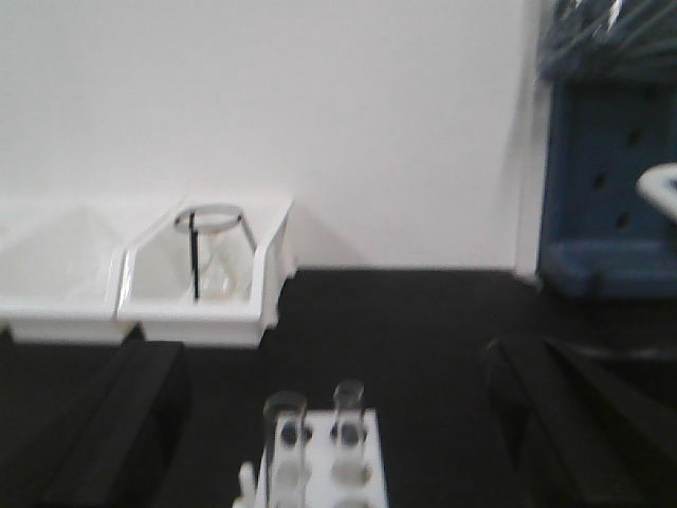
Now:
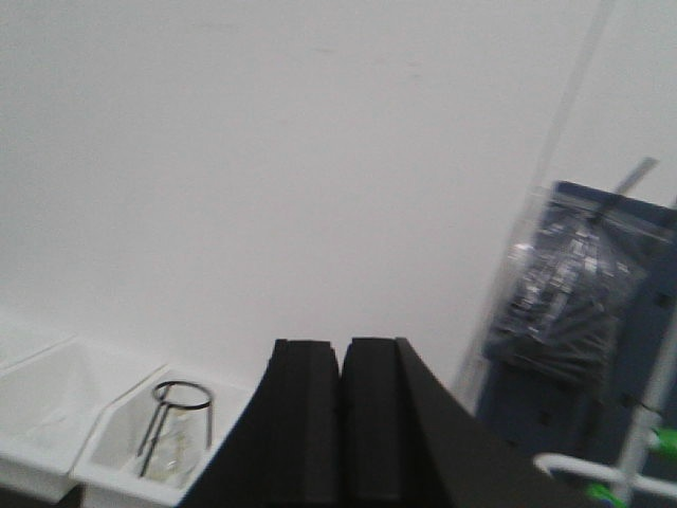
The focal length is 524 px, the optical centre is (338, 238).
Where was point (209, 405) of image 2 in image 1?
[242, 220]
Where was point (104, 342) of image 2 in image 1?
[113, 192]
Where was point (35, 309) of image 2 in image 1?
[28, 177]
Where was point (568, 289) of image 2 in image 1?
out of view
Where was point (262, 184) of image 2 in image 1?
out of view
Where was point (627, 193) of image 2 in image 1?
out of view
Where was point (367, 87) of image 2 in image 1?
out of view
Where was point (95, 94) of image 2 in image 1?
out of view
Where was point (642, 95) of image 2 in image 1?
out of view
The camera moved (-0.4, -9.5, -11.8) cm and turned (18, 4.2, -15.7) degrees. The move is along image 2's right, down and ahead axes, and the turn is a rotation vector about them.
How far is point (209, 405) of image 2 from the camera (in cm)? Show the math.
In image 1: (242, 220)
Lens distortion: small
With the camera's turn undone = (242, 220) rotated by (-18, -4.2, 15.7) degrees = (184, 355)
Parallax in y = 355 - 405 = -50 px
Pixels from centre = 355 - 238 = 117 px
Depth = (focal length · move down - pixels from centre · move ahead) / parallax = (524 · (-9.5) - 117 · (-11.8)) / (-50) = (-4978 - (-1380.6)) / (-50) = -3597.4 / (-50) = 71.9 cm
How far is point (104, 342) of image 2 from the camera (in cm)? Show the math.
In image 1: (113, 192)
Lens distortion: small
With the camera's turn undone = (113, 192) rotated by (-18, -4.2, 15.7) degrees = (64, 290)
Parallax in y = 290 - 342 = -52 px
Pixels from centre = 290 - 238 = 52 px
Depth = (focal length · move down - pixels from centre · move ahead) / parallax = (524 · (-9.5) - 52 · (-11.8)) / (-52) = (-4978 - (-613.6)) / (-52) = -4364.4 / (-52) = 83.9 cm
